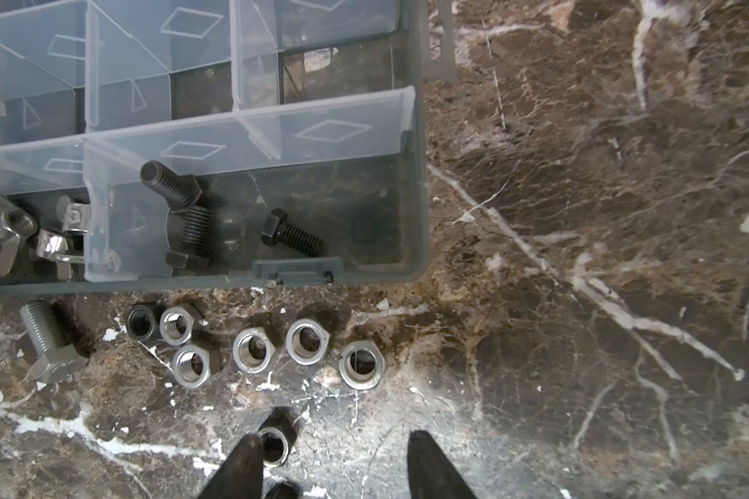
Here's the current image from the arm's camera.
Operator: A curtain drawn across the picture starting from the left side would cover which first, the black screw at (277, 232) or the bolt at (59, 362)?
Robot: the bolt
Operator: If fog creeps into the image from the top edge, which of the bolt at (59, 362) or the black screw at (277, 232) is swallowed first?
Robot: the black screw
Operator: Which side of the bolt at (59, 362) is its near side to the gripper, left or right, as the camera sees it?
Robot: right
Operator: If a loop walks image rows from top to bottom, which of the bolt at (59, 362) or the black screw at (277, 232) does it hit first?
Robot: the black screw
